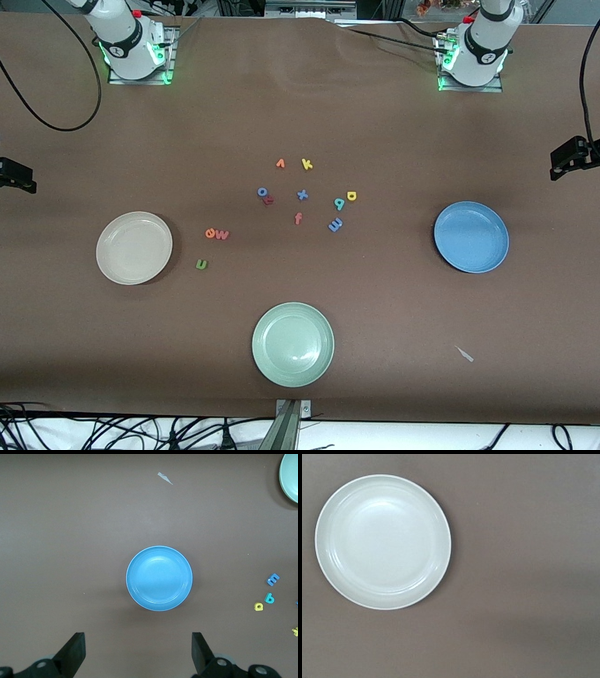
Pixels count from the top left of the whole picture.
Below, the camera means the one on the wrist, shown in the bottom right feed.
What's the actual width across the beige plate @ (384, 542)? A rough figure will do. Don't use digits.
Two hundred millimetres.
